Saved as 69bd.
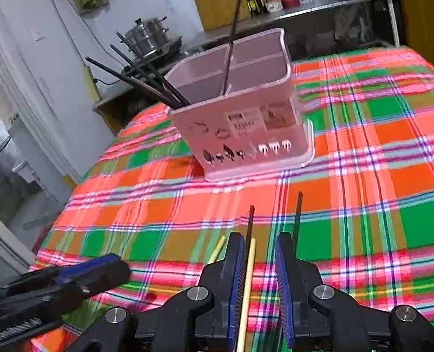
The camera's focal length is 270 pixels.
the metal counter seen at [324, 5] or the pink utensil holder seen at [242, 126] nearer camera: The pink utensil holder
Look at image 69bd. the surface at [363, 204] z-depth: 22 centimeters
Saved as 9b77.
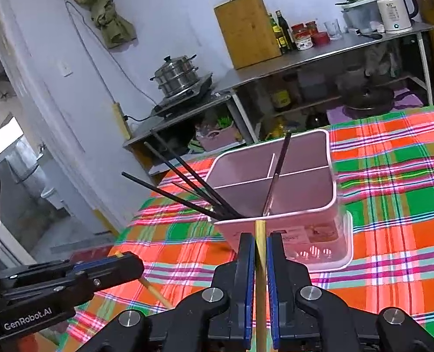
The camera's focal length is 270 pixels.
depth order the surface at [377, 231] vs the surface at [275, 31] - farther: The surface at [275, 31]
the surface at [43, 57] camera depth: 113 centimeters
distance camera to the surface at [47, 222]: 346 centimeters
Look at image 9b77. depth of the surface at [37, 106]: 117 centimeters
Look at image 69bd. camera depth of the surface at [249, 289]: 21 centimeters
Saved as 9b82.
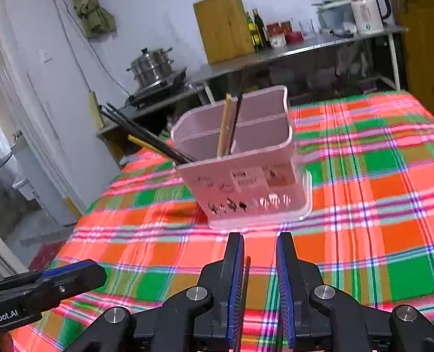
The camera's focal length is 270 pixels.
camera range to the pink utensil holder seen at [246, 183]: 31 centimeters
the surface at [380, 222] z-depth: 25 centimeters
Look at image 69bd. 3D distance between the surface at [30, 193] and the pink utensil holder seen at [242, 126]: 386 centimeters
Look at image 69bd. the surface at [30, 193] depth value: 307 centimeters
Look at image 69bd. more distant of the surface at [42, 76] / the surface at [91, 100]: The surface at [91, 100]
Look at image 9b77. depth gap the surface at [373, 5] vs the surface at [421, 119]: 59 centimeters
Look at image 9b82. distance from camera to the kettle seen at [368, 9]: 95 centimeters
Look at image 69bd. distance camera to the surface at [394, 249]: 17 centimeters
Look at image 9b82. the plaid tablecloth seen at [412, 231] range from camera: 22 centimeters
